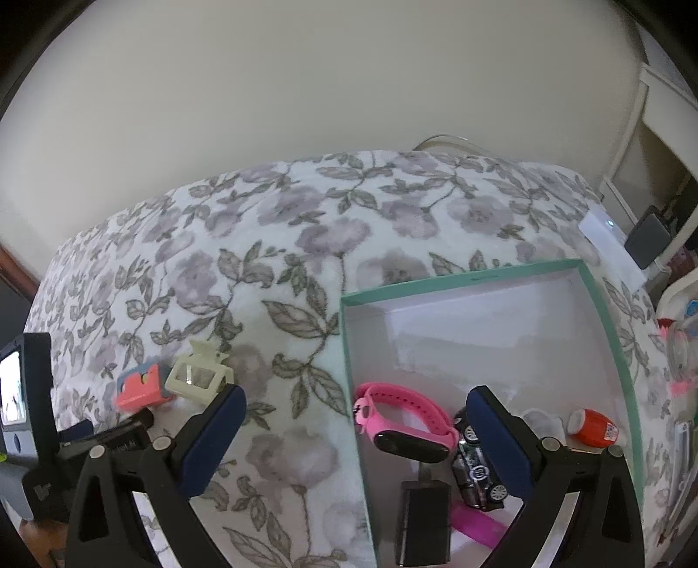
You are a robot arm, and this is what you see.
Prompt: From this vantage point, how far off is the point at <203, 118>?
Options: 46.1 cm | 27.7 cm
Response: 27.7 cm

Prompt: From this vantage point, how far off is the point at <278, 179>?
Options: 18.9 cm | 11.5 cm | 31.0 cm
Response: 31.0 cm

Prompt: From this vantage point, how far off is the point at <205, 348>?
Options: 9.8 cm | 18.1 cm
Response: 18.1 cm

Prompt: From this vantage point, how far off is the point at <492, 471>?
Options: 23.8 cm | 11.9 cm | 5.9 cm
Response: 11.9 cm

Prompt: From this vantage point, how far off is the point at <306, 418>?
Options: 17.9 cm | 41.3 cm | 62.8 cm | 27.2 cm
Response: 17.9 cm

